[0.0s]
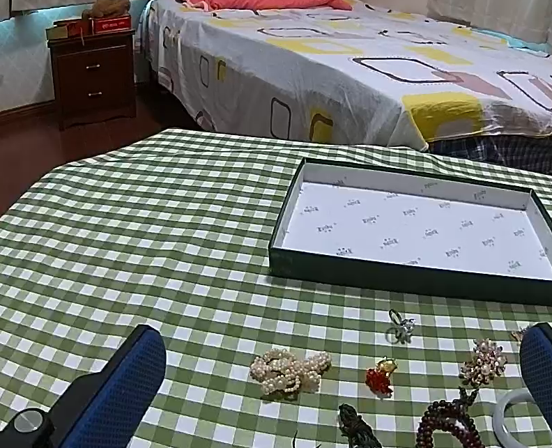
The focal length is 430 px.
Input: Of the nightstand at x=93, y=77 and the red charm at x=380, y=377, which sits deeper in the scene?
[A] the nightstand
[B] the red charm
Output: [A]
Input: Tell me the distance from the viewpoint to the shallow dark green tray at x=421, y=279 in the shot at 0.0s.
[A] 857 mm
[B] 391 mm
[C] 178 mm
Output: [B]
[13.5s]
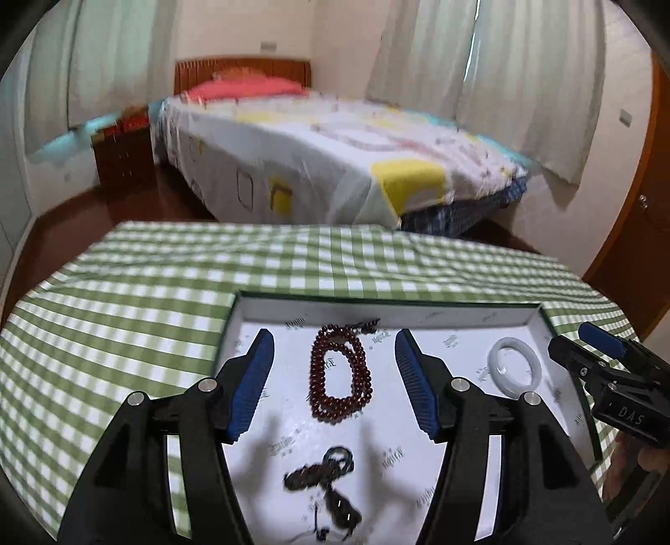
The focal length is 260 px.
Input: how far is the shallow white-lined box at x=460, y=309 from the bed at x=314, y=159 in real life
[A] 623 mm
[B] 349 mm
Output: [B]
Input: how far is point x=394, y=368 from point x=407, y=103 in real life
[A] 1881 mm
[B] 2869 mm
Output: [A]
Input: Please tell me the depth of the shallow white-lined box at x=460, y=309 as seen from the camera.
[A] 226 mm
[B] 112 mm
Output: [A]
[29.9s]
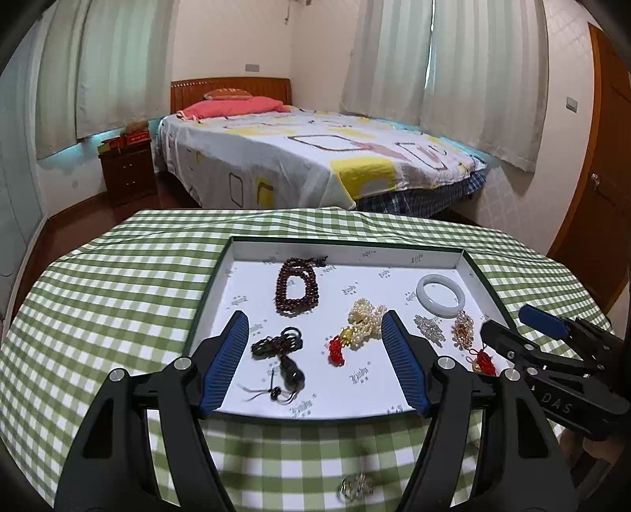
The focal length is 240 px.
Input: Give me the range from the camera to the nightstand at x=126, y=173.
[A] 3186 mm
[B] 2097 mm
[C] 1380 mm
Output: [C]
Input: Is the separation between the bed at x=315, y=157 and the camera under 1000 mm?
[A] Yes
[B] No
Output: [A]
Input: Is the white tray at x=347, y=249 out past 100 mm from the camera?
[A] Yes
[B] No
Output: [A]
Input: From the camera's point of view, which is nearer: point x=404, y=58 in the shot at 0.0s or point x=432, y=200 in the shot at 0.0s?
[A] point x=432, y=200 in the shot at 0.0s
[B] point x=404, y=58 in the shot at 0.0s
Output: [A]
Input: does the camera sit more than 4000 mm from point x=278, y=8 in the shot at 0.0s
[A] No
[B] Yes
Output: [A]
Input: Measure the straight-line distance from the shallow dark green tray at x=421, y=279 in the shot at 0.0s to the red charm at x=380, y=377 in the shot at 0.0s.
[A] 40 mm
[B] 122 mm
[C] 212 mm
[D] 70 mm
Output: [B]
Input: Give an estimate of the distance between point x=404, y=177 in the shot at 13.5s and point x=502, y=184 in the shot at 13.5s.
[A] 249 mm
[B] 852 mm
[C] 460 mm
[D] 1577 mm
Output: [B]
